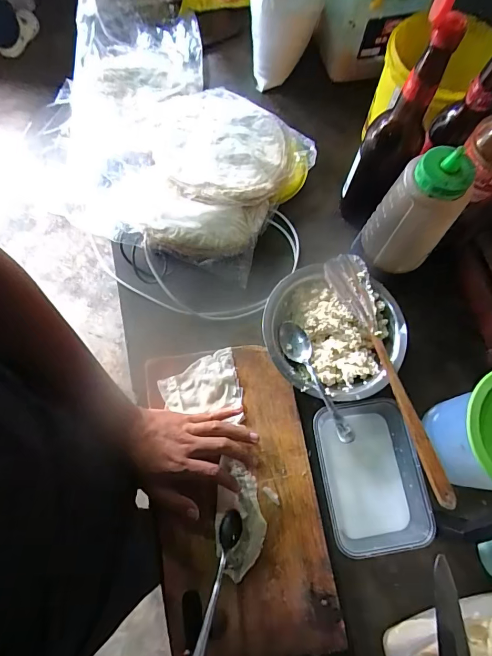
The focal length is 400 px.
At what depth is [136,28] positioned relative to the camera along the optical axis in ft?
2.346

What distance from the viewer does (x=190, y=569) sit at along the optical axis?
464 mm

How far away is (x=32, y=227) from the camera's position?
155.1 centimetres

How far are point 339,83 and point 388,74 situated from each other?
141mm

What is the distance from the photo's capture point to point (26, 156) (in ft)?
5.186

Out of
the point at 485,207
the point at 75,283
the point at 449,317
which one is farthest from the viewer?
the point at 75,283

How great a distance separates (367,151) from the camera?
532 mm

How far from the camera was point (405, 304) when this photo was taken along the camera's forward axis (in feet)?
1.914

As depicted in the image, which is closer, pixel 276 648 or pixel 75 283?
pixel 276 648

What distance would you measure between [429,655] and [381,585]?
8.3 cm

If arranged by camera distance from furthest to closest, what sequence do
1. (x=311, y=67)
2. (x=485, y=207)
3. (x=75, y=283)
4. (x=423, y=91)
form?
(x=75, y=283), (x=311, y=67), (x=485, y=207), (x=423, y=91)

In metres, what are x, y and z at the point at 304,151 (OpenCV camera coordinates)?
(0.097, -0.291, 0.659)

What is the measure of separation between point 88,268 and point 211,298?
1.058 m

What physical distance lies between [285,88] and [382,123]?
0.323m

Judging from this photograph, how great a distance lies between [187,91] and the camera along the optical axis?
2.189ft

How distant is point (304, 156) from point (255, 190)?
122 millimetres

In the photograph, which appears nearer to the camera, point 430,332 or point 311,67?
point 430,332

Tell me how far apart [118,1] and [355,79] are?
450 millimetres

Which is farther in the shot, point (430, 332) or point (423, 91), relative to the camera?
point (430, 332)

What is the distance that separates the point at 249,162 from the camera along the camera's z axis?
0.619m

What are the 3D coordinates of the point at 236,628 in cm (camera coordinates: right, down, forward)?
(-1.0, 33.5, 44.6)

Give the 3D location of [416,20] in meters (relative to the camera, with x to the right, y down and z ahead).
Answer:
(0.240, -0.432, 0.562)

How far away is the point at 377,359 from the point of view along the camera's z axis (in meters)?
0.527
